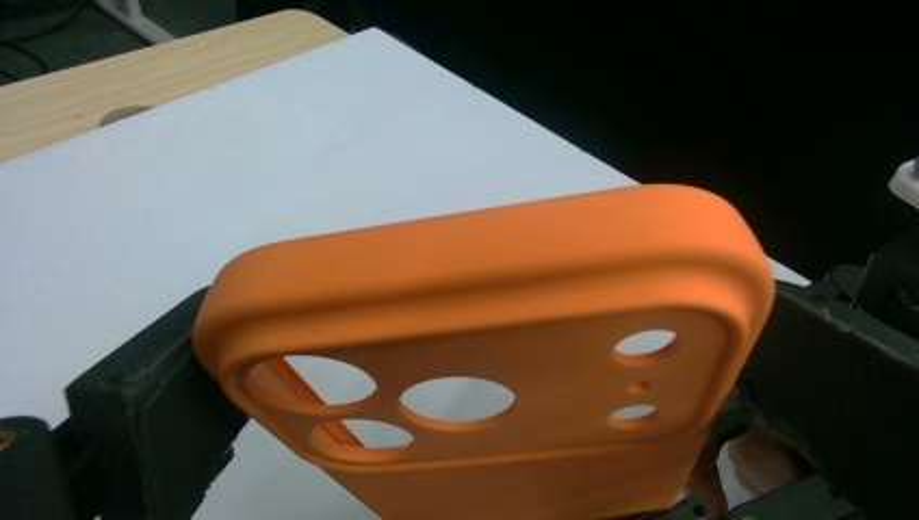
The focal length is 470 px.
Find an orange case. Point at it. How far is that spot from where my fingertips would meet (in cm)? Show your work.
Where the fingertips would meet: at (499, 291), depth ≈ 11.4 cm
Orange case: at (488, 293), depth ≈ 5.6 cm
Forward = object depth − fingertip depth = 5.6 − 11.4 = -5.8 cm
Right of the fingertips ≈ -0.6 cm
Down from the fingertips ≈ -0.3 cm
Total distance = √(forward² + right² + down²) = √((-5.8)² + (-0.6)² + (-0.3)²) = 5.8 cm
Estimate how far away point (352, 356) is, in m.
0.062
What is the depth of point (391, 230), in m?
0.062
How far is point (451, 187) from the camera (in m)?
0.355
